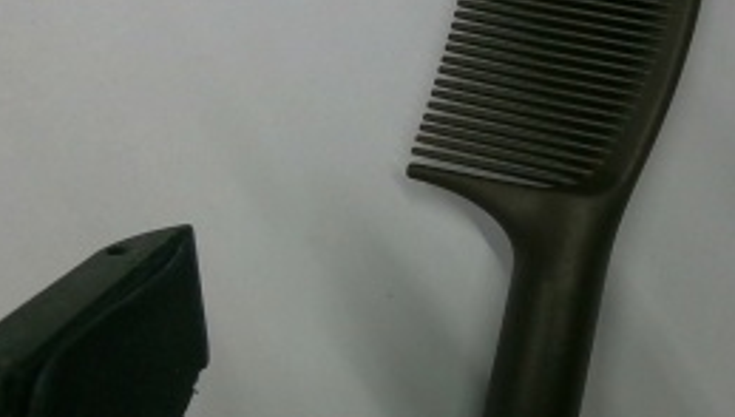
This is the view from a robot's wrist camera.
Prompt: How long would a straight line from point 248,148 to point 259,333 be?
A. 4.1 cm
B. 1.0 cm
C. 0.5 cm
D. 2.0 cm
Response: A

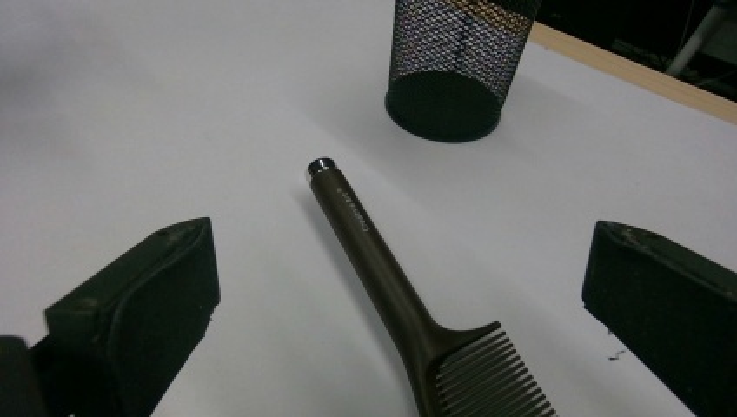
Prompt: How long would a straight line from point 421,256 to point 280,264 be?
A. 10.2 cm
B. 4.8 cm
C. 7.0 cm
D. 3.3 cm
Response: C

